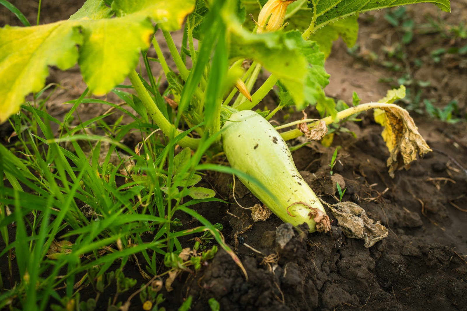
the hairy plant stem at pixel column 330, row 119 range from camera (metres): 0.63
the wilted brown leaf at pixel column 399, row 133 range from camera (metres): 0.67
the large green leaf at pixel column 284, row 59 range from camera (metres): 0.46
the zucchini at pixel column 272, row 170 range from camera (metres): 0.54
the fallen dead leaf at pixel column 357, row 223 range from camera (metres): 0.56
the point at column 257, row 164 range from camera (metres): 0.54
